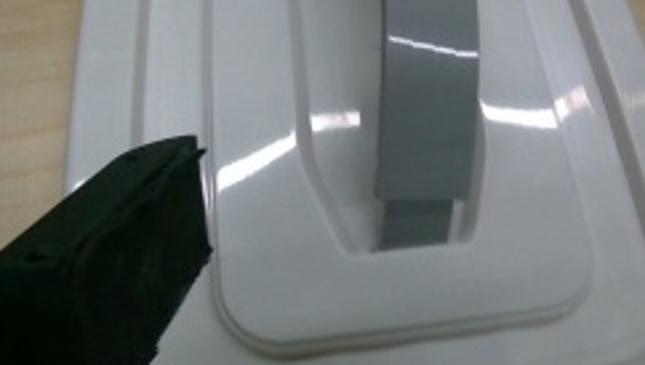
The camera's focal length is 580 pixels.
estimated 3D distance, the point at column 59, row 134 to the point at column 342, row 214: 8.5cm
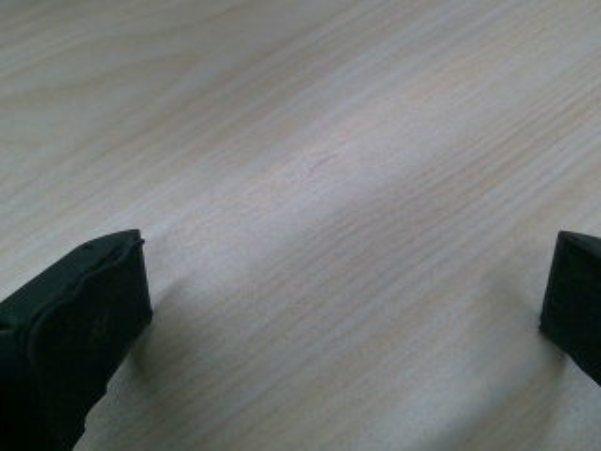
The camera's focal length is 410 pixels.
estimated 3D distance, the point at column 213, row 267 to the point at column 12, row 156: 7.1cm
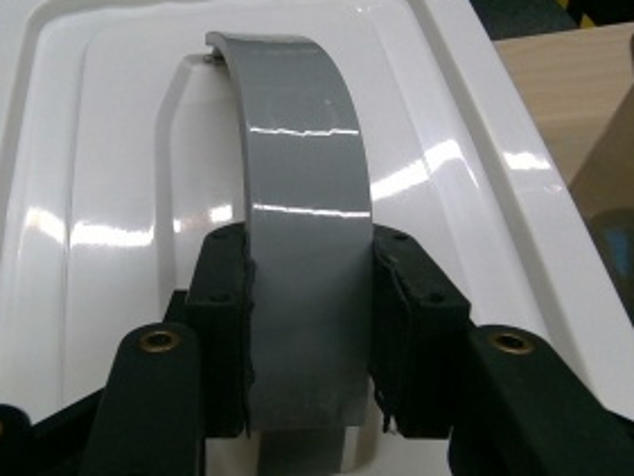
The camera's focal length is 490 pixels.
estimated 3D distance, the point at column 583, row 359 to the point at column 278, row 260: 11.0cm
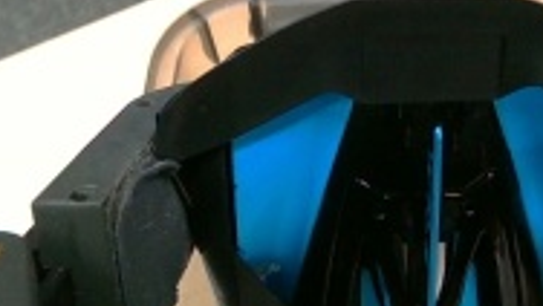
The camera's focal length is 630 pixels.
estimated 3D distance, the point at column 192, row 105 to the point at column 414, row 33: 2.9cm
